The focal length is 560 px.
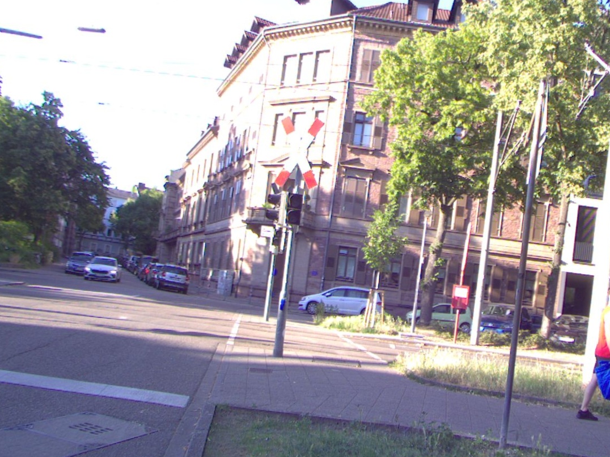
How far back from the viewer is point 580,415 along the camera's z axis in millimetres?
7022

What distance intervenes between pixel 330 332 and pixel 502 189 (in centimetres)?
1189

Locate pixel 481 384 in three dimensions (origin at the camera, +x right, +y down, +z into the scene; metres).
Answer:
(2.73, 2.33, 8.25)

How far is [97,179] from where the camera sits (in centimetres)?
5078

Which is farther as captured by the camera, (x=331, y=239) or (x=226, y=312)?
(x=331, y=239)

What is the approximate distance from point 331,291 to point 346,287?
0.79m

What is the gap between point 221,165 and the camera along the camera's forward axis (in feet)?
158

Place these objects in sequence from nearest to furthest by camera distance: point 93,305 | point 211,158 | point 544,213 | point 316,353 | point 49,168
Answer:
point 316,353
point 93,305
point 544,213
point 49,168
point 211,158

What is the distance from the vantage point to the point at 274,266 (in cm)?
3541

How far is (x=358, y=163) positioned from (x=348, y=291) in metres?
8.10

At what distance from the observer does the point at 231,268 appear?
3979 cm

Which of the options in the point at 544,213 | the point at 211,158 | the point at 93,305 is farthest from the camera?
the point at 211,158

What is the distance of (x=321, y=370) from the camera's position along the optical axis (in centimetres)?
903

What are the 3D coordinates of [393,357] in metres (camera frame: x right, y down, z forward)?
(1.96, 2.75, 12.06)

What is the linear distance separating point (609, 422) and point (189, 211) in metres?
56.2

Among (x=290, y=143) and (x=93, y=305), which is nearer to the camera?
(x=290, y=143)

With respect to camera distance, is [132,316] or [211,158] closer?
[132,316]

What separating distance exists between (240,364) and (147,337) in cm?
263

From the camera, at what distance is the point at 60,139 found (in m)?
48.4

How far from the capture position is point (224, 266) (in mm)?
41783

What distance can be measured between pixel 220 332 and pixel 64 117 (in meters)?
41.4

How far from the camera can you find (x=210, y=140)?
174 feet

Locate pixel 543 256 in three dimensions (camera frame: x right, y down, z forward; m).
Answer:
(14.04, 1.54, 31.45)
